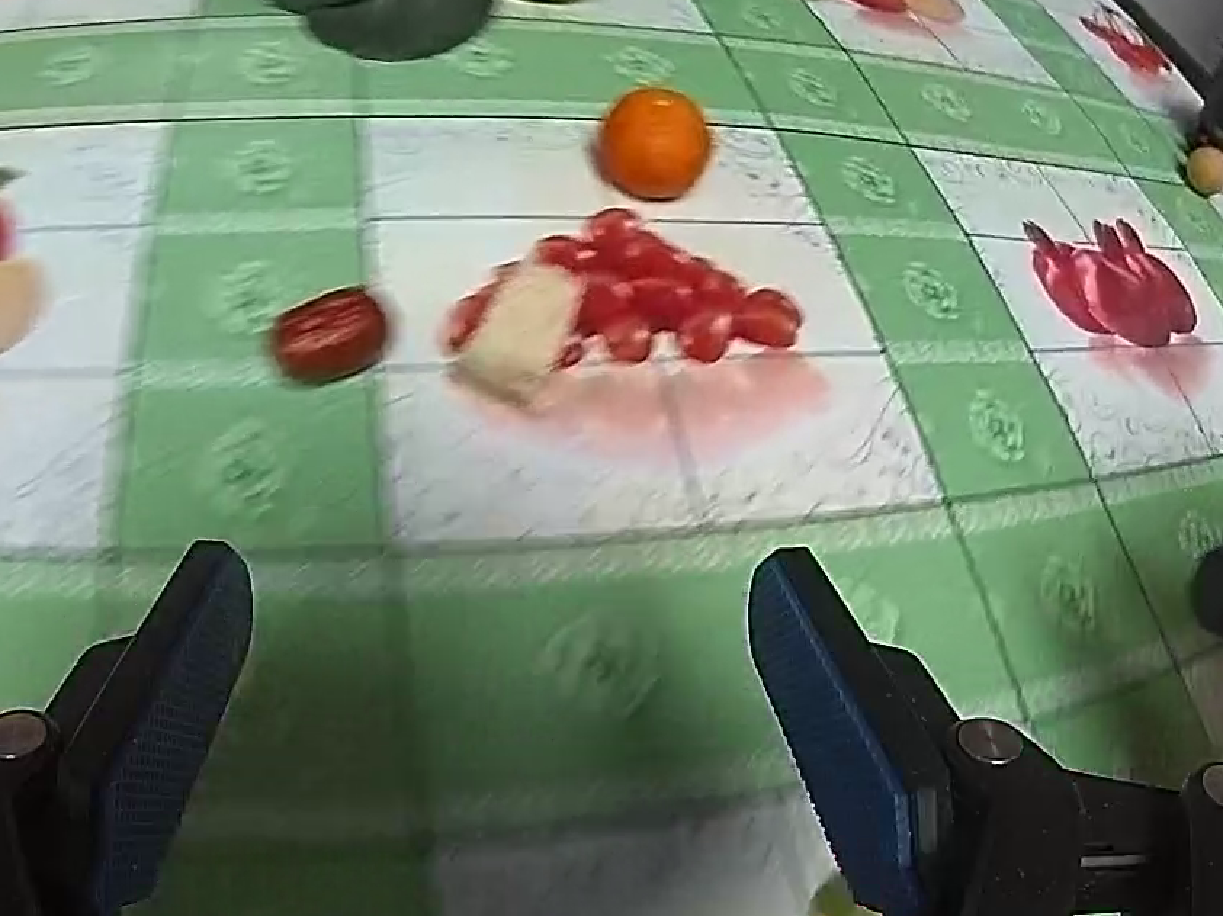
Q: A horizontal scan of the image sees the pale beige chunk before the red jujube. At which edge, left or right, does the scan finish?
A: Left
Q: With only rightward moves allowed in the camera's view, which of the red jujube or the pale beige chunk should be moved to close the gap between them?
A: The red jujube
